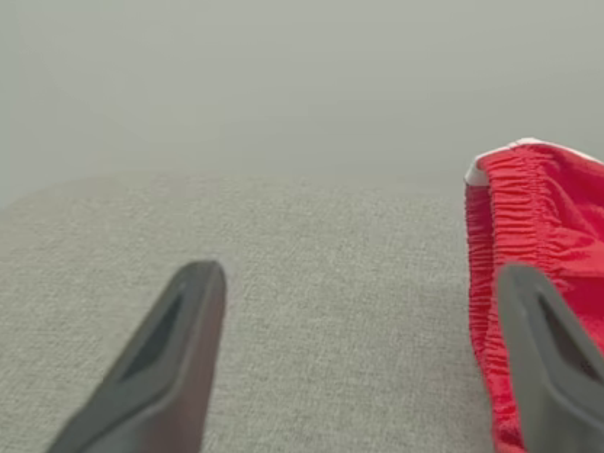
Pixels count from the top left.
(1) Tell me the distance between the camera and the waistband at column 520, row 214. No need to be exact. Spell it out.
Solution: twenty-five centimetres
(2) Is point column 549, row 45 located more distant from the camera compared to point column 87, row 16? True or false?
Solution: false
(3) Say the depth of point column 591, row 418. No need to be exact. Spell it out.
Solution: seven centimetres
